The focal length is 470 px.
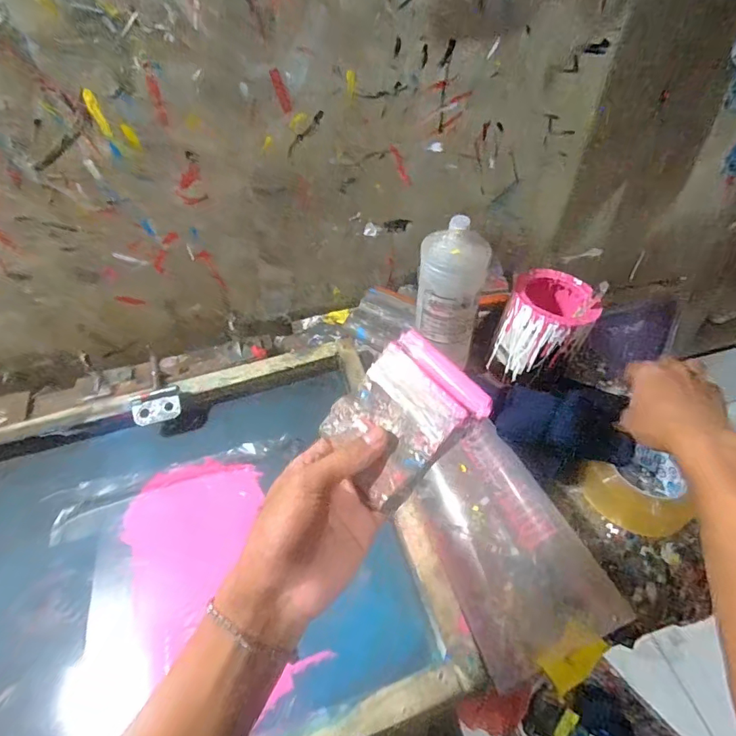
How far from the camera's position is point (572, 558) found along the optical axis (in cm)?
51.7

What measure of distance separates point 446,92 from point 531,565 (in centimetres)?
58.2

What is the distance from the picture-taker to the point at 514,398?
1.998ft

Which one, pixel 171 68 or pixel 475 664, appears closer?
pixel 475 664

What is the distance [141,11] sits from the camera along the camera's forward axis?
0.467 meters

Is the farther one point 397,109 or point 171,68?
point 397,109

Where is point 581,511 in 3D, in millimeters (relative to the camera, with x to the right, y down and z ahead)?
(257, 172, 570)

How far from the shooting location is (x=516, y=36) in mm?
584

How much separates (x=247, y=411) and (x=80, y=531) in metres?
0.249

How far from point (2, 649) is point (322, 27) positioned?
0.748 metres

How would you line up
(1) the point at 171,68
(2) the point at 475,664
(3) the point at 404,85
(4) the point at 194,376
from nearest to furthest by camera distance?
(2) the point at 475,664
(1) the point at 171,68
(3) the point at 404,85
(4) the point at 194,376

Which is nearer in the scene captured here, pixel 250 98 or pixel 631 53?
pixel 250 98

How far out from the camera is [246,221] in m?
0.657

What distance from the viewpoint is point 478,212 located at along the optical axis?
0.756m

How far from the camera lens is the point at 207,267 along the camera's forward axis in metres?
0.706

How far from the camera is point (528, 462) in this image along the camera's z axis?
59.1 cm

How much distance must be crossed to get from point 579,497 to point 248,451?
1.382ft

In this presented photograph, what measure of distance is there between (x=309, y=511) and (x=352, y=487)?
58mm

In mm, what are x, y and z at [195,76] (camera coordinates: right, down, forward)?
(-188, -318, 518)

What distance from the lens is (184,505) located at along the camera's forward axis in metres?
0.602

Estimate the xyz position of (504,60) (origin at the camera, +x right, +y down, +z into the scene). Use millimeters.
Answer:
(173, -390, 601)

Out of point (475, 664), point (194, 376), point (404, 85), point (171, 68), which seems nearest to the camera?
point (475, 664)

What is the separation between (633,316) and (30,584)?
113.0 cm
